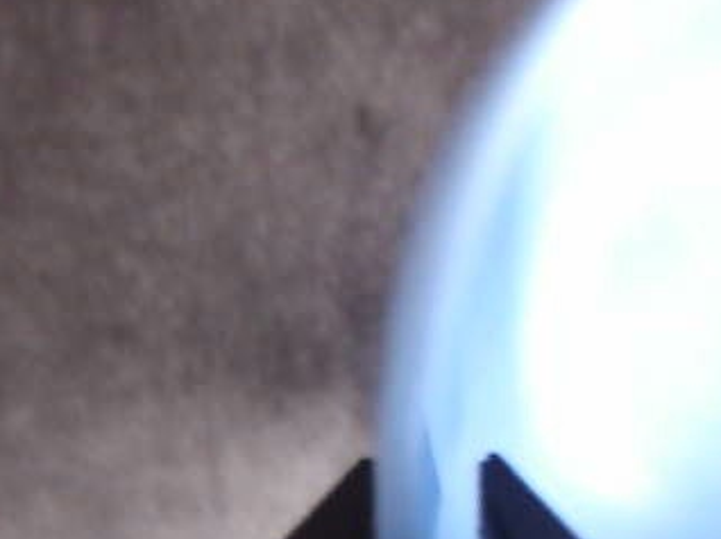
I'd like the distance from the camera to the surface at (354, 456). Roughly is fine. About 0.15m.
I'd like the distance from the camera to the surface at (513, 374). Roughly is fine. About 0.14m.
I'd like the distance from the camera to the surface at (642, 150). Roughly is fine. About 0.14m.
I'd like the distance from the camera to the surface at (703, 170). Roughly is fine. About 0.14m.
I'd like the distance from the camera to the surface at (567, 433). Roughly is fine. About 0.14m.
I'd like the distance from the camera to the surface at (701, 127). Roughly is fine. About 0.14m.
